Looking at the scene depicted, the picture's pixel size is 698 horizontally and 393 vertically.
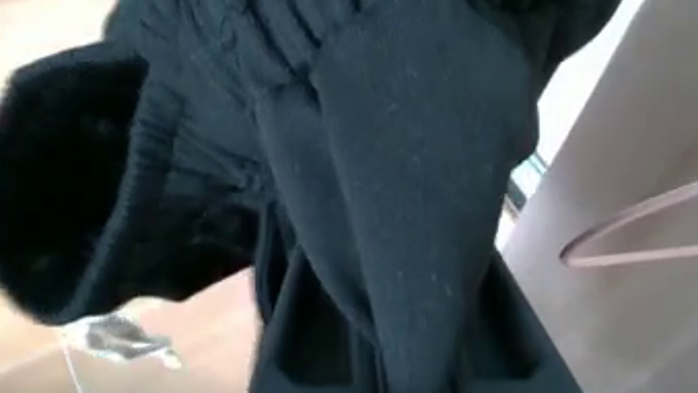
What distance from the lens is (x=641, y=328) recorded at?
98.3 centimetres

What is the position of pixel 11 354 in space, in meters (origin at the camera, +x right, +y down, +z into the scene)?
(-0.608, 0.286, 1.176)

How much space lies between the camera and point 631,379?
1.066 m

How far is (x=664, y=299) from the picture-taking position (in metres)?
0.916

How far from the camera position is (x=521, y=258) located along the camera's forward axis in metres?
1.170

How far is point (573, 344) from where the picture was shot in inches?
45.62

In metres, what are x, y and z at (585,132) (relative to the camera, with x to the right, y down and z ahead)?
(0.314, -0.084, 0.886)

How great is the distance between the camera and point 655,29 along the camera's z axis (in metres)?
0.740

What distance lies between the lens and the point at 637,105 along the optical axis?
80.9 cm

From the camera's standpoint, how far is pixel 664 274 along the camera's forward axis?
0.890 meters

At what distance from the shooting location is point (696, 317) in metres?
0.876

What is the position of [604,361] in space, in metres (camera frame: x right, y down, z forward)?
(0.420, 0.271, 1.093)
